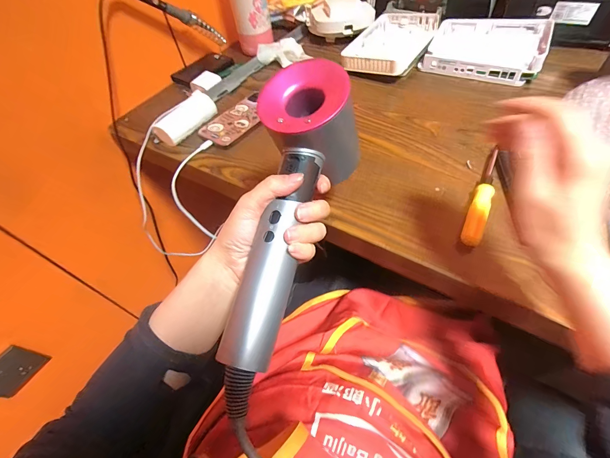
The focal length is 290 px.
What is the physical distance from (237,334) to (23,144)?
11.33 inches

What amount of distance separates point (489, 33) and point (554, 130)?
0.480 meters

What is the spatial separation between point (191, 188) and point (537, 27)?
2.126 ft

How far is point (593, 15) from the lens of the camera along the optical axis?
480 millimetres

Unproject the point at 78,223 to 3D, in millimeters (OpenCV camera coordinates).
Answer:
(-408, -10, 531)

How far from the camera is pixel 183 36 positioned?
0.528 metres

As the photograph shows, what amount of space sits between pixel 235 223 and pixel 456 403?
13.41 inches

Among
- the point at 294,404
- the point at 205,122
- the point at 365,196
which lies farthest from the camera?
the point at 205,122

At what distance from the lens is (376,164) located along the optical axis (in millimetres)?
405

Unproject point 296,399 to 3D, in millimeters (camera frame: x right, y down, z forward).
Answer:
(-9, 183, 316)

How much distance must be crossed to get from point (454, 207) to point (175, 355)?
0.342 m

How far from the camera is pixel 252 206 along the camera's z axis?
22.7cm

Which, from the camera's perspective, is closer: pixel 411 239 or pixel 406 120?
pixel 411 239

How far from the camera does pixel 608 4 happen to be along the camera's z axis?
47.7cm

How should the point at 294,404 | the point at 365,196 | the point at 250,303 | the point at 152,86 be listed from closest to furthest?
the point at 250,303 < the point at 294,404 < the point at 365,196 < the point at 152,86

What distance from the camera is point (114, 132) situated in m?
0.483

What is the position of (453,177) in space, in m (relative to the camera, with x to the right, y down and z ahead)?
(0.191, -0.066, 0.379)

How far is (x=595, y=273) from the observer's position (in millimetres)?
195

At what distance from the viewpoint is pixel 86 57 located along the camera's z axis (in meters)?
0.382

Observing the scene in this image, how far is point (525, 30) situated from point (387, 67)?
10.16 inches

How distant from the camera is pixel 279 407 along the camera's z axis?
1.008 ft

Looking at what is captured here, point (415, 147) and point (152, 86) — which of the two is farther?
point (152, 86)

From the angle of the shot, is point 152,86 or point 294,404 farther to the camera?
point 152,86
